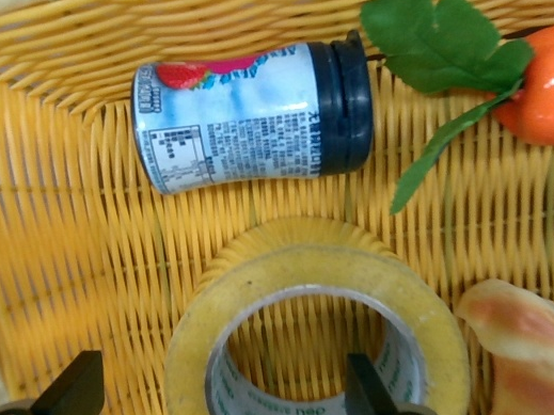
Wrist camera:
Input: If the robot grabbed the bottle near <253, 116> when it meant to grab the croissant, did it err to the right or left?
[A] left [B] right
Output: A
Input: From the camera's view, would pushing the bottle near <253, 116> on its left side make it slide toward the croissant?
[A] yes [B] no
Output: A
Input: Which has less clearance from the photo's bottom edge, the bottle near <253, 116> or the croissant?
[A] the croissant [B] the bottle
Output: A
